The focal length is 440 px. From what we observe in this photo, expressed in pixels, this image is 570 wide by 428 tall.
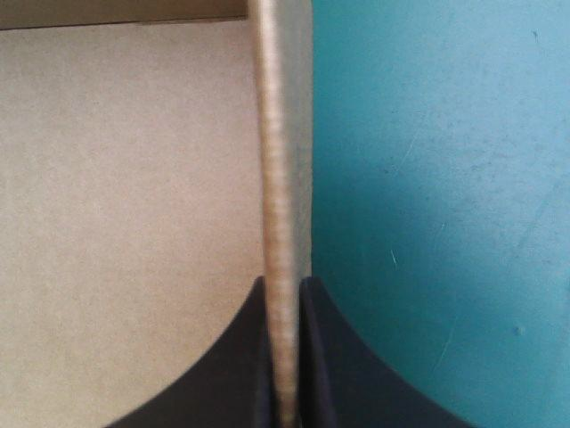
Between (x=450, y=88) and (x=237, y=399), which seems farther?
(x=450, y=88)

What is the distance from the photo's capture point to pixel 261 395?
0.223 feet

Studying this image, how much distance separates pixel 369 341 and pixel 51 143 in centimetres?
21.1

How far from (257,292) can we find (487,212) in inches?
7.90

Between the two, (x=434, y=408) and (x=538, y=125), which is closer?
(x=434, y=408)

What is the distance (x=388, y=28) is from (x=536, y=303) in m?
0.196

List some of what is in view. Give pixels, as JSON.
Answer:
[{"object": "tray floor", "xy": [126, 224]}]

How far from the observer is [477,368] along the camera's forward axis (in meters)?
0.251

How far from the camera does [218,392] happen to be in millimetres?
68

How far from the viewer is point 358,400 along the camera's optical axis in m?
0.066

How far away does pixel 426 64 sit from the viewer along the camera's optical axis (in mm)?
290

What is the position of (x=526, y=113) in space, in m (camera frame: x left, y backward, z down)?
(-0.142, -0.260, -0.047)

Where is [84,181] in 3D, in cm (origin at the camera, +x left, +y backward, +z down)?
(9.1, -20.1, -0.5)

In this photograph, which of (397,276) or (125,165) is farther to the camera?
(397,276)

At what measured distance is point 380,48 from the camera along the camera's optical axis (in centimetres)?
30.5

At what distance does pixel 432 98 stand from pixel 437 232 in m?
0.086

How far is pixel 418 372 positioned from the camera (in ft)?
0.865

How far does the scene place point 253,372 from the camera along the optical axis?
0.244ft
